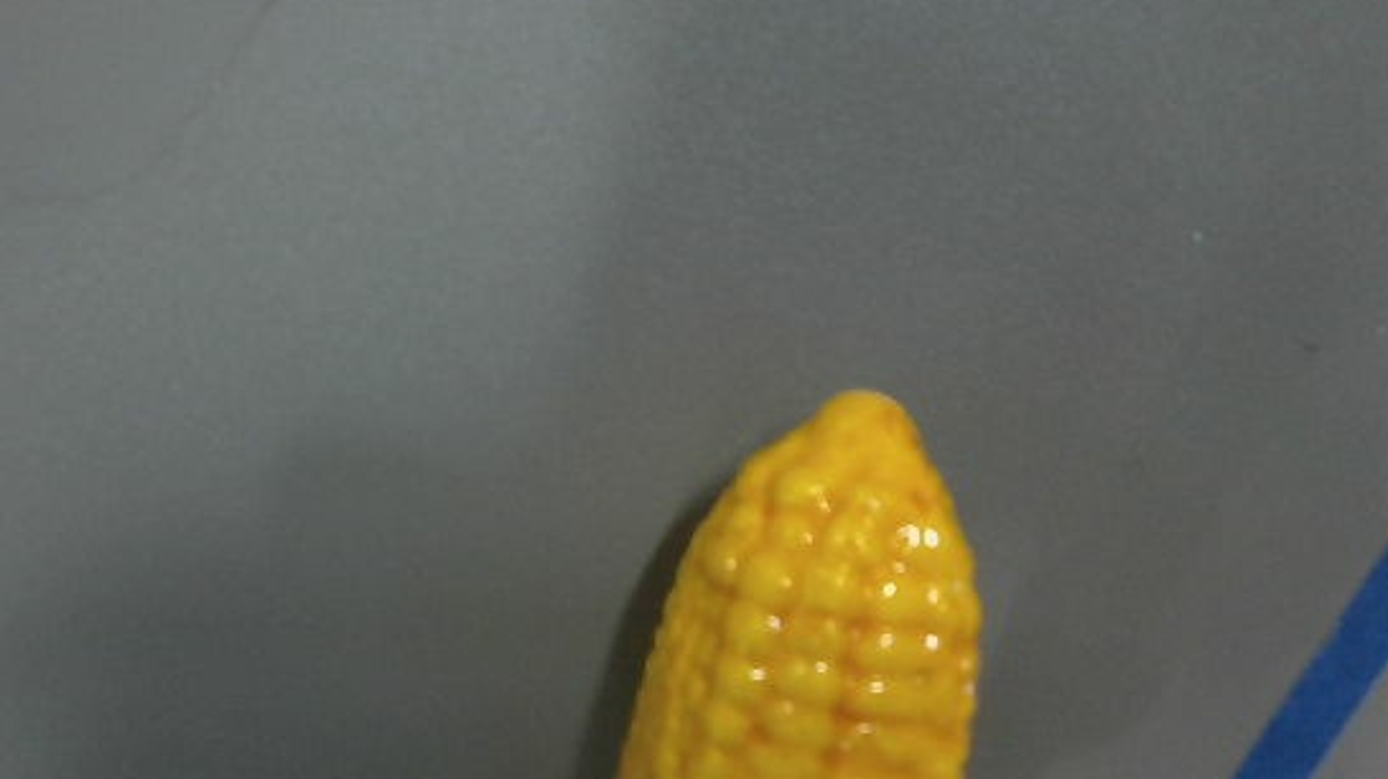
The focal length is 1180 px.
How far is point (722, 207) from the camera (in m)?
0.151
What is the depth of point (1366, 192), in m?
0.154
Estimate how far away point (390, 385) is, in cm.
15.3
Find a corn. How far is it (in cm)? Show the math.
Pixel: (818, 686)
Endpoints: (649, 651), (976, 707)
Size in the image = √((976 − 649)² + (707 − 651)²) = 332 px
True size ≈ 3.7 cm
Depth = focal length × true size ÷ size in the image = 1180 × 3.7 ÷ 332 = 13.2 cm
